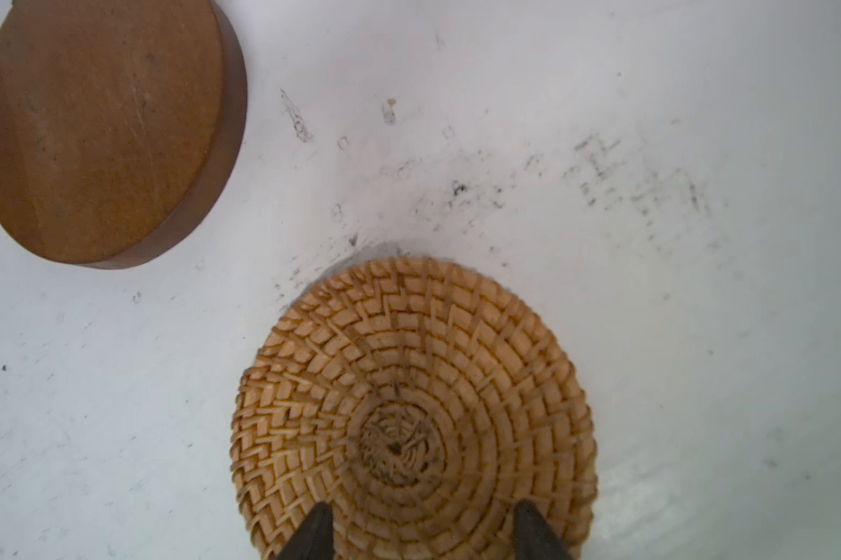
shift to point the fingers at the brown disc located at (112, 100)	10.4 cm to the left and 9.3 cm up
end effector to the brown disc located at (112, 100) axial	8.0 cm
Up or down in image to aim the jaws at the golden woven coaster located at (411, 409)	up
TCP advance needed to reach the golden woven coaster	1.9 cm
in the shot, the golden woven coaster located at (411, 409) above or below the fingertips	above
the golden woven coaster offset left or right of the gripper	0.2 cm to the left
